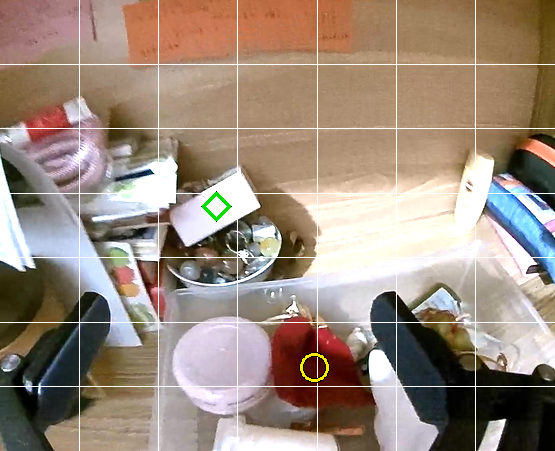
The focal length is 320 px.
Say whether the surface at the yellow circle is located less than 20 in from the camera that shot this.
yes
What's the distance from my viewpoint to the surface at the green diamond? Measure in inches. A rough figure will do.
10 in
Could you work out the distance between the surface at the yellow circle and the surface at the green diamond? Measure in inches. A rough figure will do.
6 in
